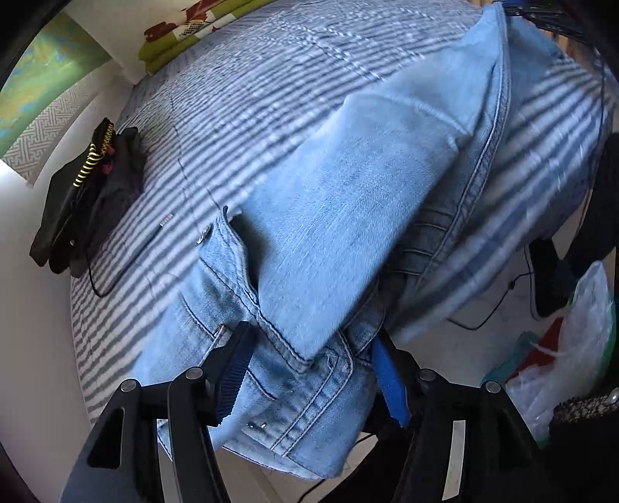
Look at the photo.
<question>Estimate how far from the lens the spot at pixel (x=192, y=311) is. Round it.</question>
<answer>Roughly 0.13 m from the viewpoint.</answer>
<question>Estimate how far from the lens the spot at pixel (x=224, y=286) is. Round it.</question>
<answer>Roughly 0.13 m from the viewpoint.</answer>
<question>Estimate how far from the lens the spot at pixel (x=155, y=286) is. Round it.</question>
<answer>Roughly 0.21 m from the viewpoint.</answer>
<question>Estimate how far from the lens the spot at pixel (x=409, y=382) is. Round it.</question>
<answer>Roughly 0.07 m from the viewpoint.</answer>
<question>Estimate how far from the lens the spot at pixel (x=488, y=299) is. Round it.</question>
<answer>Roughly 0.52 m from the viewpoint.</answer>
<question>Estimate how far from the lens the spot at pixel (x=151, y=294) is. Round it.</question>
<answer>Roughly 0.21 m from the viewpoint.</answer>
